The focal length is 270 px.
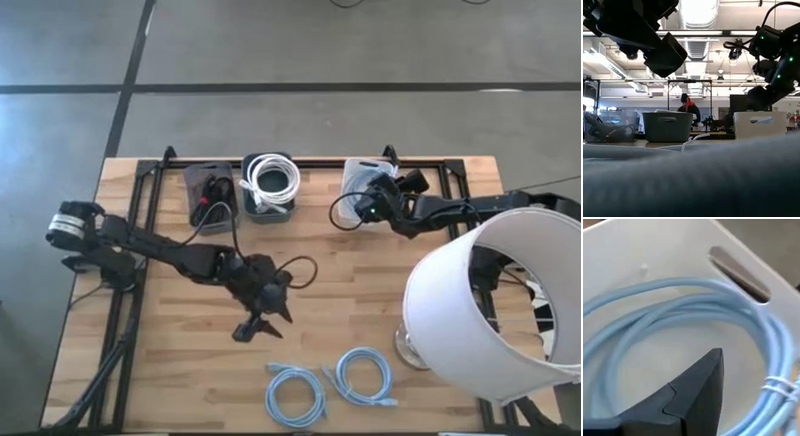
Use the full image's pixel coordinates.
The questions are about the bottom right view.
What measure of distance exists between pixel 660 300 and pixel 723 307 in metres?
0.049

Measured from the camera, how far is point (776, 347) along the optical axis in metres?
0.165

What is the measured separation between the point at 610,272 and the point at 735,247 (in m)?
0.081

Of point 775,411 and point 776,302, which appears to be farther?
point 776,302

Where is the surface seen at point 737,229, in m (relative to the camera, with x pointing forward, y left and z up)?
(1.821, -0.317, 0.675)

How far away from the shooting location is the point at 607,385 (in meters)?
0.177

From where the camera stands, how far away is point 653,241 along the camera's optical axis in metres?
0.187

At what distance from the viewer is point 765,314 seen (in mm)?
181

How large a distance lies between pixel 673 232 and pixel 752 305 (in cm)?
7.3

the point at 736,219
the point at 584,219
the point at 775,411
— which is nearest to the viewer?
the point at 775,411

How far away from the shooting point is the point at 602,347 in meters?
0.193

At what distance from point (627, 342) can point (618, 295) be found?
0.100 feet

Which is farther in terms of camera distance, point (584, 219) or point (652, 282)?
point (584, 219)

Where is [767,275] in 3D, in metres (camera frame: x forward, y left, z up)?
(0.176, -0.051, 0.035)

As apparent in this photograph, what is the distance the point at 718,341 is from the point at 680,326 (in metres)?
0.031

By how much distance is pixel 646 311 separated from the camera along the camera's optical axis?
198mm

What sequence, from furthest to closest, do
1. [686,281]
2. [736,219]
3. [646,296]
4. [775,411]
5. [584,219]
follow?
1. [736,219]
2. [584,219]
3. [646,296]
4. [686,281]
5. [775,411]

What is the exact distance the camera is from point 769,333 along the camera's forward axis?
0.173m

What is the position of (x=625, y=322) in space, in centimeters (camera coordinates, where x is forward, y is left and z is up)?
(19.4, 4.3, 0.4)

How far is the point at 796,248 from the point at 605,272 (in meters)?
2.034

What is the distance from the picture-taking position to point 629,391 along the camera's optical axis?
0.187m

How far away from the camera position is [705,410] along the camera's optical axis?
0.250 ft

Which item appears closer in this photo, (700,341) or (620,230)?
(620,230)
